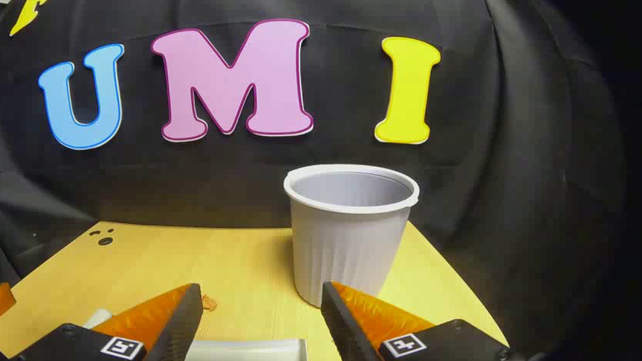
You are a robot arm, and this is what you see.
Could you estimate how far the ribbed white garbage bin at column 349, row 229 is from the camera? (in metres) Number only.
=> 0.310
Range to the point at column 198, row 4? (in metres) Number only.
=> 0.364
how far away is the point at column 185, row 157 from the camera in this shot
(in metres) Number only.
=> 0.525
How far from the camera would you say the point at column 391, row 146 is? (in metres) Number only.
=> 0.584
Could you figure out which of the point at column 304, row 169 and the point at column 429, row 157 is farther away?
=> point at column 429, row 157
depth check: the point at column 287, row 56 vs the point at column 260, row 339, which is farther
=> point at column 287, row 56
